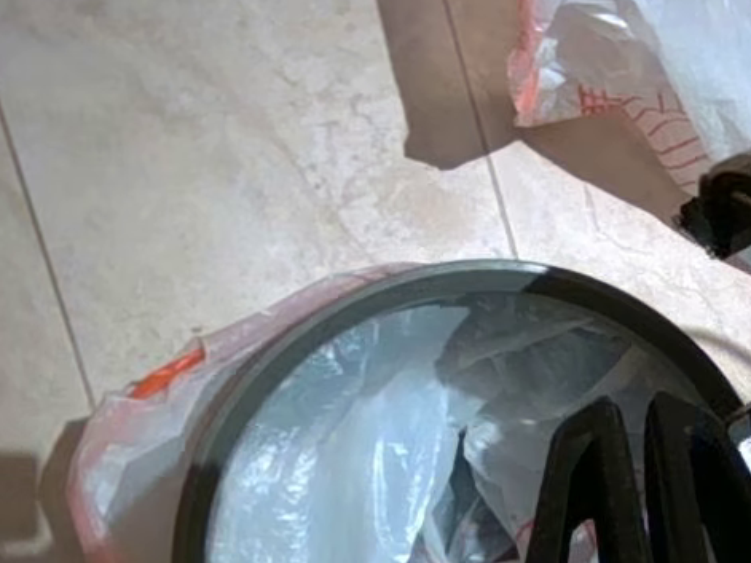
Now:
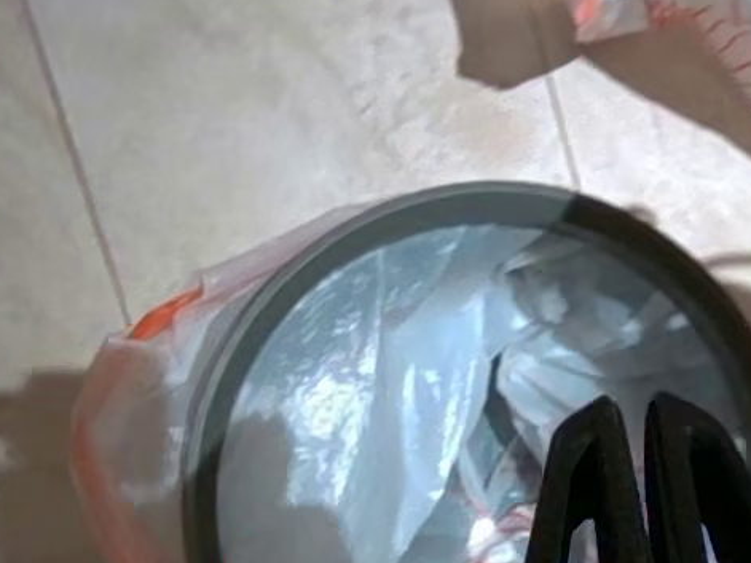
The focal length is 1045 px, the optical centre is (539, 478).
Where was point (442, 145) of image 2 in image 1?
[389, 222]
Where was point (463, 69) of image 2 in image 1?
[409, 151]
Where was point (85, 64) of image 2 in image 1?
[49, 144]
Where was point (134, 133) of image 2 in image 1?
[96, 208]
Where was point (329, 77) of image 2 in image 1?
[283, 158]
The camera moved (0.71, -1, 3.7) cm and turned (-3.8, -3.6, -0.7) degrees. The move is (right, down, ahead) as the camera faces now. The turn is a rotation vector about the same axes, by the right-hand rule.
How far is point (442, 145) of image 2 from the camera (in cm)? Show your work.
In image 1: (389, 222)
Lens distortion: small
Without the rotation = (389, 222) rotated by (3.8, 3.6, 0.7) degrees = (457, 148)
Shift in x = 457 − 442 = 15 px
Pixels from centre = 457 − 539 = -82 px
Depth = (focal length × move right − pixels from centre × move ahead) / shift = (1045 × 0.71 − (-82) × 3.7) / 15 = (741.95 − (-303.4)) / 15 = 1045.35 / 15 = 69.7 cm
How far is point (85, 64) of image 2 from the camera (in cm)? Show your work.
In image 1: (49, 144)
Lens distortion: small
Without the rotation = (49, 144) rotated by (3.8, 3.6, 0.7) degrees = (121, 70)
Shift in x = 121 − 85 = 36 px
Pixels from centre = 121 − 539 = -418 px
Depth = (focal length × move right − pixels from centre × move ahead) / shift = (1045 × 0.71 − (-418) × 3.7) / 36 = (741.95 − (-1546.6)) / 36 = 2288.55 / 36 = 63.6 cm
